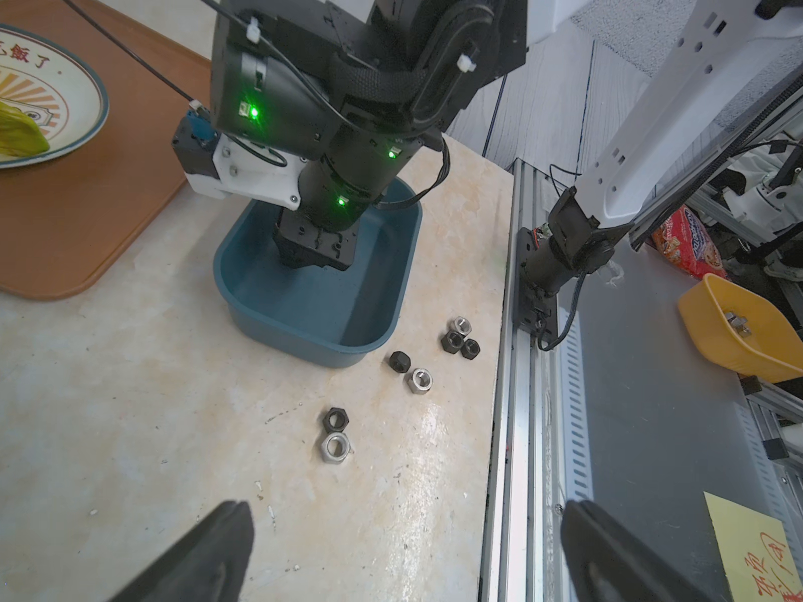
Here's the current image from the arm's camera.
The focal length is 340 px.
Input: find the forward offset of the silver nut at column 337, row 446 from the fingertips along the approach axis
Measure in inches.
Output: About 6.3 inches.
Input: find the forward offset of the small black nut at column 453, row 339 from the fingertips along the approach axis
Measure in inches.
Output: About 11.4 inches.
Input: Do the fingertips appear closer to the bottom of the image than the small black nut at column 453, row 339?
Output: Yes.
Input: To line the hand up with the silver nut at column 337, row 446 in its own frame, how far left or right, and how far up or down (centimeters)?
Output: Left by 5.3 centimeters, then down by 14.4 centimeters.
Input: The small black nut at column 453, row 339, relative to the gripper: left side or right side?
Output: Right.
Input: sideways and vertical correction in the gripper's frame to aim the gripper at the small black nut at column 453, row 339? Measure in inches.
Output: Right by 2.7 inches, then down by 4.6 inches.
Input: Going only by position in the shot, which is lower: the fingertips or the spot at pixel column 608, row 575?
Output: The spot at pixel column 608, row 575.
